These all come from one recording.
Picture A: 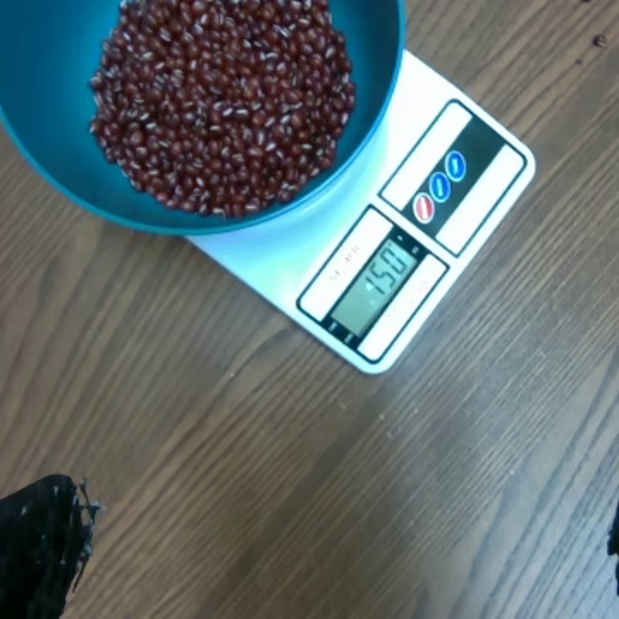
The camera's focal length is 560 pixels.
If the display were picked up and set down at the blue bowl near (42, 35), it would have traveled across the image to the left.
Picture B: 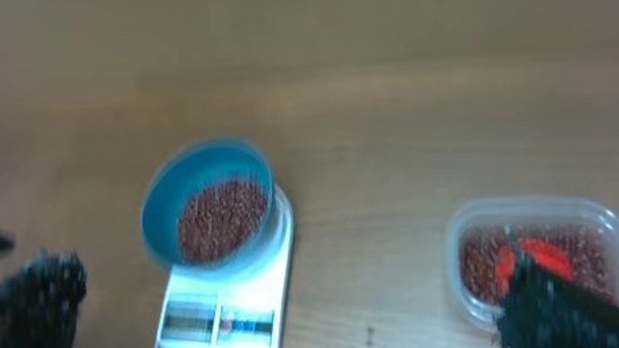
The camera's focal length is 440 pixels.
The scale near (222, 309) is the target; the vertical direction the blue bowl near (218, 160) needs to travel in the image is down.
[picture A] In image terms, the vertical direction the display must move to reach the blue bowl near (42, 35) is up.
